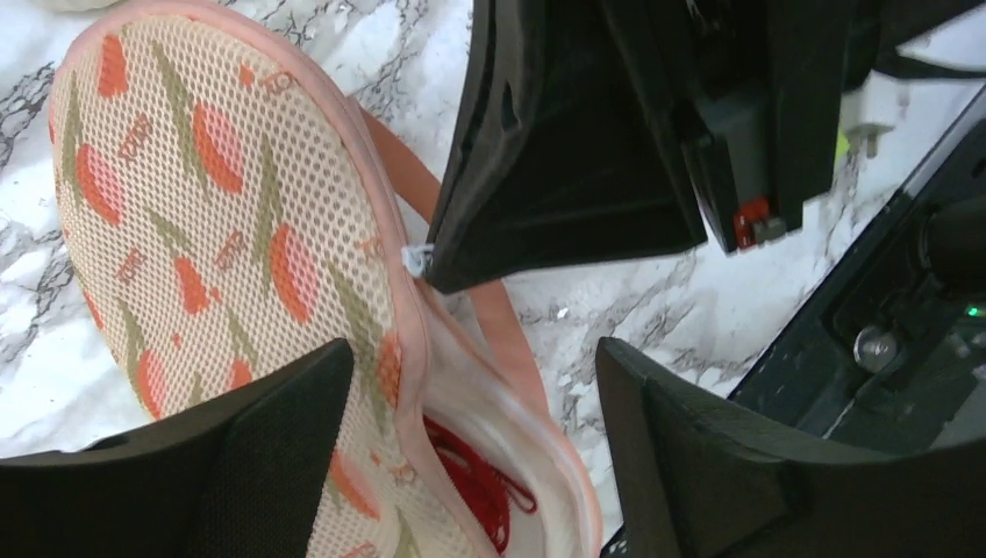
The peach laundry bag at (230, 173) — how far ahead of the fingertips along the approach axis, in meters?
About 0.048 meters
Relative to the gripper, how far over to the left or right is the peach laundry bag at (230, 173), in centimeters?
Left 7.7 centimeters
